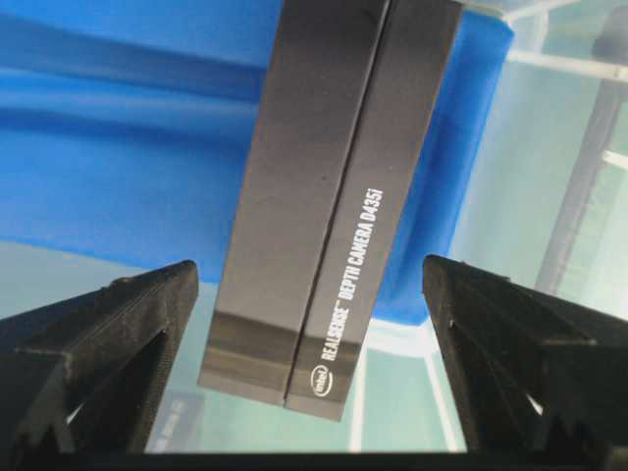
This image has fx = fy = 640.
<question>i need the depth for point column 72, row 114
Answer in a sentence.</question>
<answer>The depth is 297 mm.</answer>
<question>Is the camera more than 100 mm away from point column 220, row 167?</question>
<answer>yes</answer>
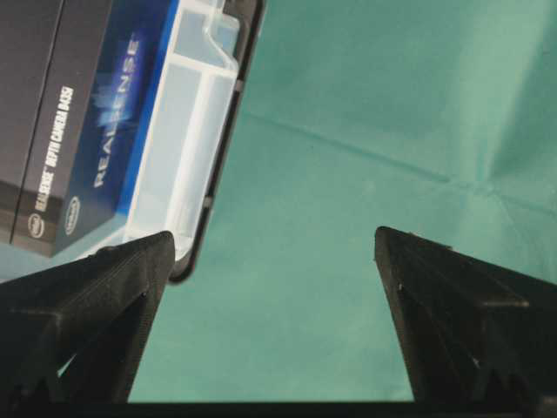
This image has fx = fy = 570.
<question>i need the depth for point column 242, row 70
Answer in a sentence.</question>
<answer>The depth is 272 mm.</answer>
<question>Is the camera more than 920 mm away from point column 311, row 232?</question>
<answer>no</answer>
